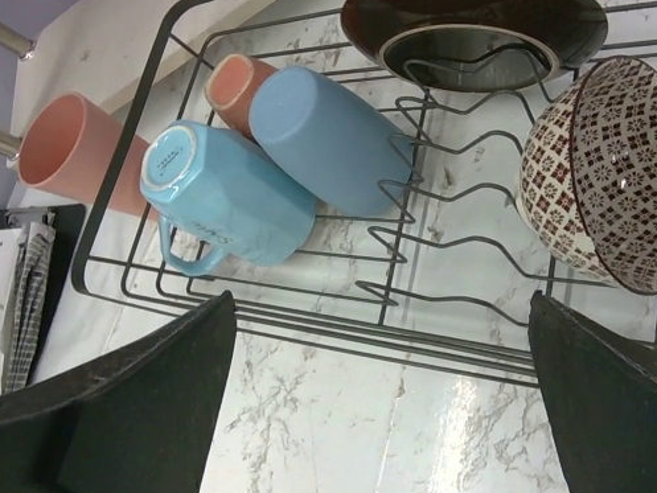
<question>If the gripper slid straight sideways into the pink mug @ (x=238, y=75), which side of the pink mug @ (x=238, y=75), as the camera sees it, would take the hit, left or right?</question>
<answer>right</answer>
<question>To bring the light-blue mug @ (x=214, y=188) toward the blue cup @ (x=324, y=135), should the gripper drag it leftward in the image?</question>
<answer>no</answer>
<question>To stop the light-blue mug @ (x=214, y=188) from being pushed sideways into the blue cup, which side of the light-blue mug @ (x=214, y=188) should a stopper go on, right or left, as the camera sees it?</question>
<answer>right</answer>
